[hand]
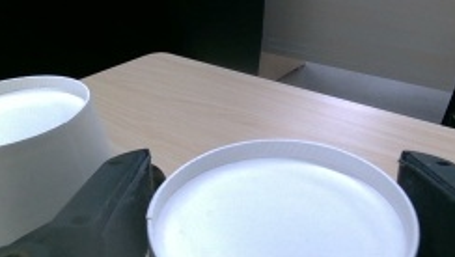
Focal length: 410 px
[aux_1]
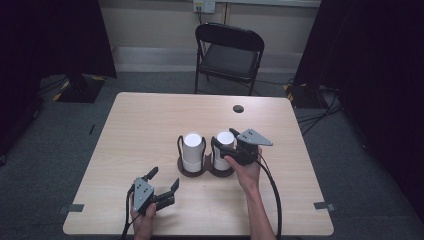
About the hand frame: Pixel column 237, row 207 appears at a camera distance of 0.082 m.
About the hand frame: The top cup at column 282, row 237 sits 0.074 m from the camera.
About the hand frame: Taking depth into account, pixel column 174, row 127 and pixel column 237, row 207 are 0.352 m apart.
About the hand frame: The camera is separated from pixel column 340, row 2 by 1.499 m.
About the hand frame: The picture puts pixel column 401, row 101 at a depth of 1.475 m.
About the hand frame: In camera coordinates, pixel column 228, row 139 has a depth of 0.403 m.
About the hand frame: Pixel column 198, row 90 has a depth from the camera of 0.508 m.
